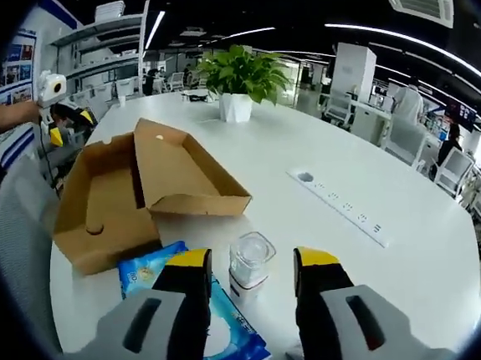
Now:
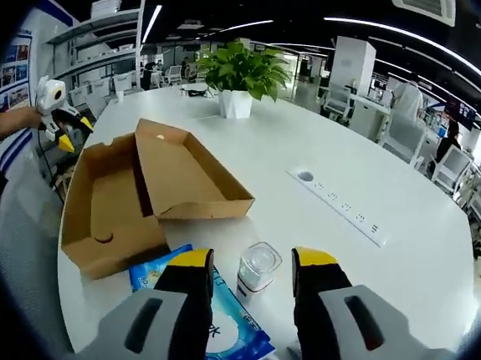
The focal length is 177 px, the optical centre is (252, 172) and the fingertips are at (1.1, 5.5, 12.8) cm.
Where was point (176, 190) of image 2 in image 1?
[173, 188]
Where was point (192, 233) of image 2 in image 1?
[187, 230]
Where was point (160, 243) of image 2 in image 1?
[152, 238]
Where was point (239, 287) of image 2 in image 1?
[231, 285]
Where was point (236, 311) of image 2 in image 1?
[228, 311]
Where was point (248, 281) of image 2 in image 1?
[239, 276]
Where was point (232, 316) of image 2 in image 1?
[225, 317]
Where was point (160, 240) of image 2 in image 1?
[152, 236]
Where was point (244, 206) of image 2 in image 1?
[241, 204]
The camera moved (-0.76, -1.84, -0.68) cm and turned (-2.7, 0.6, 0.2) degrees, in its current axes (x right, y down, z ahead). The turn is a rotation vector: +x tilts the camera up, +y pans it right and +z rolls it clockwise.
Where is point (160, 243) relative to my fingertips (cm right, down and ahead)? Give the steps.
Same point in image 1: (152, 238)
Lens distortion: significant, but it mostly cancels in the depth
Corrected for the turn = (152, 238) rotated by (2.7, -0.6, -0.2) degrees = (151, 229)
Parallax in y = 229 − 243 = -14 px
Pixels from centre = 229 − 172 = 57 px
Depth = (focal length × move down − pixels from centre × move ahead) / parallax = (177 × (-1.84) − 57 × (-0.68)) / (-14) = (-325.68 − (-38.76)) / (-14) = -286.92 / (-14) = 20.5 cm
Right of the camera ≈ -12.7 cm
Down from the camera ≈ 9.8 cm
Offset = (right, down, depth) − fingertips = (-12.7, 9.8, 20.5) − (1.1, 5.5, 12.8) = (-13.8, 4.3, 7.7) cm
Would closing now pinch that exact spot? no
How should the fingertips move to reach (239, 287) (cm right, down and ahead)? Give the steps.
Same point in image 1: (231, 285)
Lens distortion: too large to triangulate
Estimated depth ≈ 15.9 cm
Right of the camera ≈ -1.4 cm
Down from the camera ≈ 12.3 cm
Offset = (right, down, depth) − fingertips = (-1.4, 12.3, 15.9) − (1.1, 5.5, 12.8) = (-2.5, 6.8, 3.1) cm
Would closing now pinch that exact spot? no
